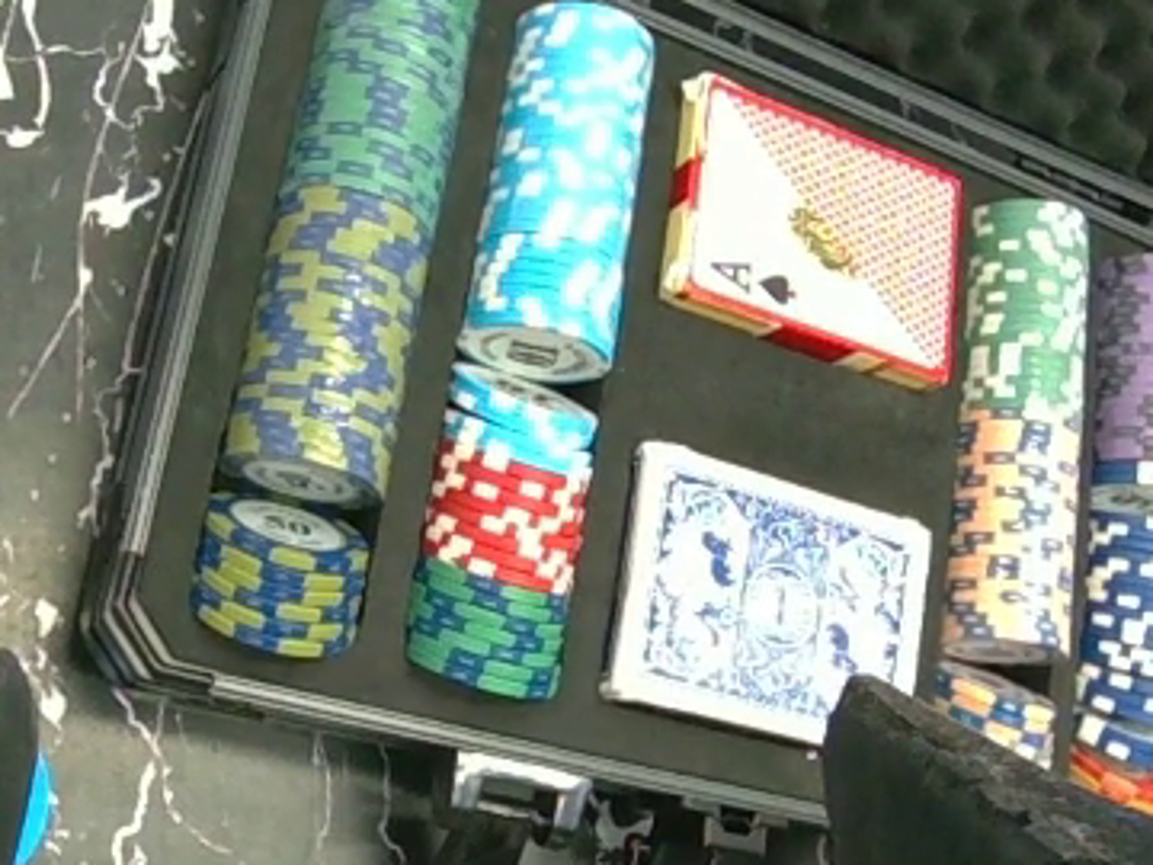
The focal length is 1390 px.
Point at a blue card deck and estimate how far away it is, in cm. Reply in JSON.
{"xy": [770, 603], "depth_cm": 35.7}
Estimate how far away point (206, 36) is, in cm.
38.5
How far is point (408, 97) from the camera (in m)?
0.328
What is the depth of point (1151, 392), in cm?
41.4
